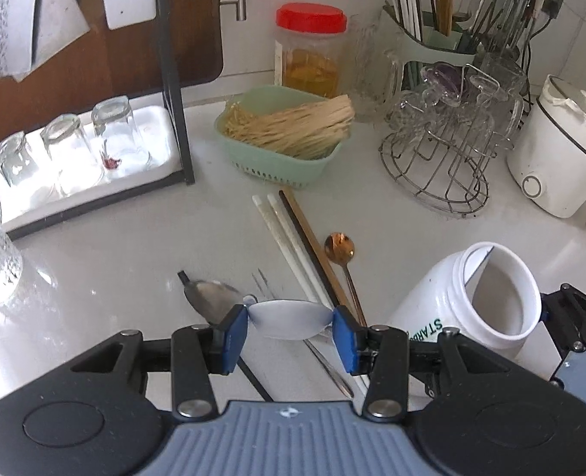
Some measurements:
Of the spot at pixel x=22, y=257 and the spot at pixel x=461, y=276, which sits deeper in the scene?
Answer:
the spot at pixel x=22, y=257
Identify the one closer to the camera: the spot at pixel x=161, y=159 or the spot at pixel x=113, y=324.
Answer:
the spot at pixel x=113, y=324
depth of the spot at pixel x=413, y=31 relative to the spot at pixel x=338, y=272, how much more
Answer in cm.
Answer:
~5.5 centimeters
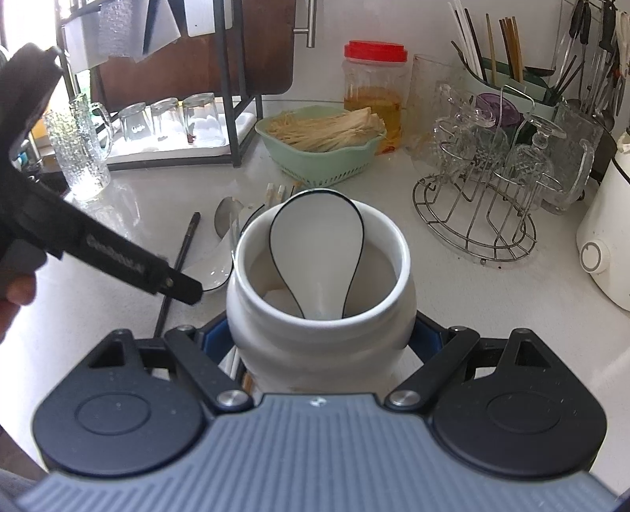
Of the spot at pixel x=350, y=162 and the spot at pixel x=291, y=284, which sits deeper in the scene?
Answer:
the spot at pixel x=350, y=162
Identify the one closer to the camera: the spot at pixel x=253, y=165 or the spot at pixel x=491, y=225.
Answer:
the spot at pixel x=491, y=225
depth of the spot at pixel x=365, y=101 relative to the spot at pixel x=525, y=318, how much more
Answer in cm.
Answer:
~15.3 centimeters
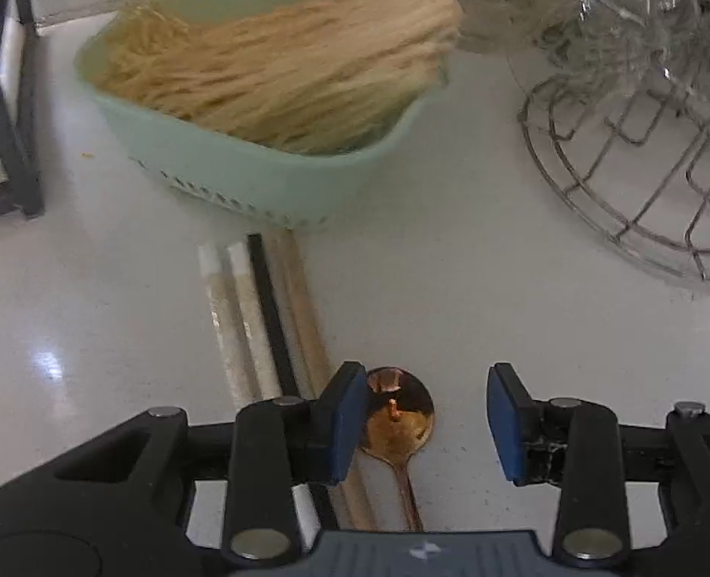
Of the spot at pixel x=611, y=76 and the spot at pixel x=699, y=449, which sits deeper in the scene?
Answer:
the spot at pixel x=611, y=76
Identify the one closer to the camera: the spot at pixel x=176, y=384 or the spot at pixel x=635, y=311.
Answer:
the spot at pixel x=176, y=384
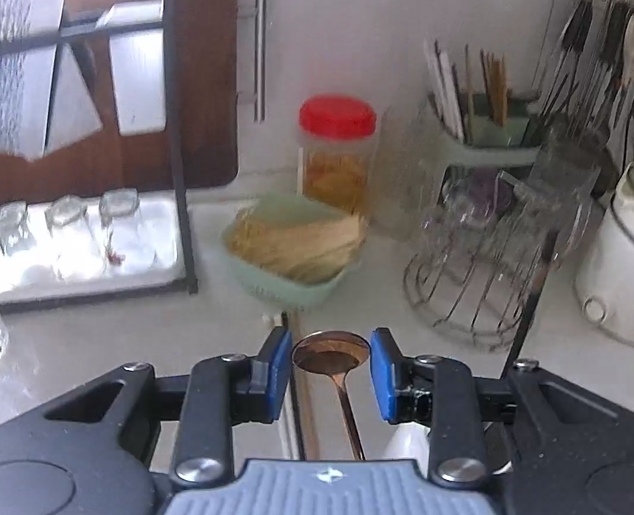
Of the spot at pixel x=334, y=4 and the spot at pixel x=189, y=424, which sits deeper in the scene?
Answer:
the spot at pixel x=334, y=4
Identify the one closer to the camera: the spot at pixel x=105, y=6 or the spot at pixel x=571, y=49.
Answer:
the spot at pixel x=105, y=6
